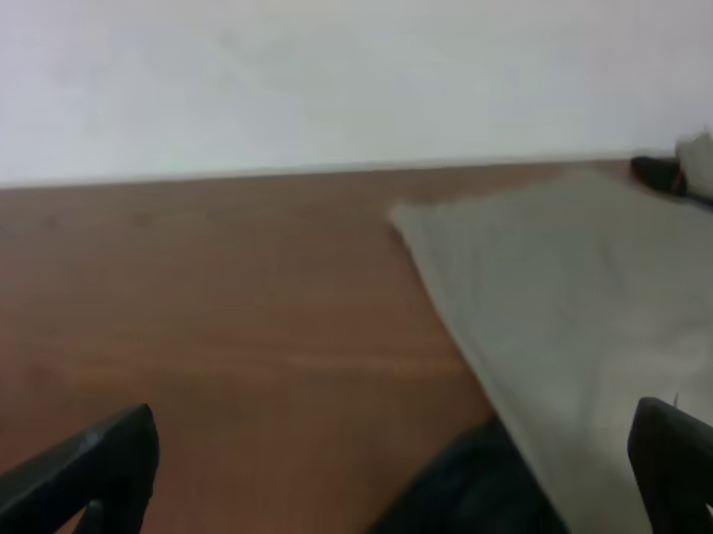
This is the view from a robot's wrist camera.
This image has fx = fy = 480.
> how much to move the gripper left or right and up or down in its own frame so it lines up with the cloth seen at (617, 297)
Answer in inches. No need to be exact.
right by 7 in, down by 4 in
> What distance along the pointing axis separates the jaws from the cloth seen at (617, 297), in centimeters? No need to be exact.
25 cm
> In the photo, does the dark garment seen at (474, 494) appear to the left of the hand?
no
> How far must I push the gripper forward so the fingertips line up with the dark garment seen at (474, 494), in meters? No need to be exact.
0.11 m
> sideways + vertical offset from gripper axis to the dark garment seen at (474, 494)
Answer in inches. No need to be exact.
right by 2 in, down by 6 in
